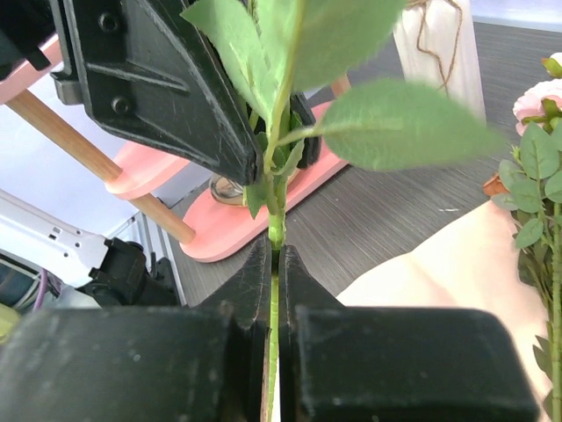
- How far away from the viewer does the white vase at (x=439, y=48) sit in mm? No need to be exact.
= 355
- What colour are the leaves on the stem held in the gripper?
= The leaves are green.
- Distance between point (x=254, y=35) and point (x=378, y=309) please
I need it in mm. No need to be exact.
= 92
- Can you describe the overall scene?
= A gripper holds a leafy stem in the foreground, and another black mechanical gripper reaches in from the upper left. Behind them are a pink rack with wooden rods, a white container tied with twine, and a peach-coloured sheet. More flowers and foliage lie at the right edge.
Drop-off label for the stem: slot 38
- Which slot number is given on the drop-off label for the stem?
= The label gives slot 38.
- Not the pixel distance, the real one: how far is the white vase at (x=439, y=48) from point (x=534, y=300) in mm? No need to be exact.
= 265
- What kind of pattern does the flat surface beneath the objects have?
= A wood-grain pattern
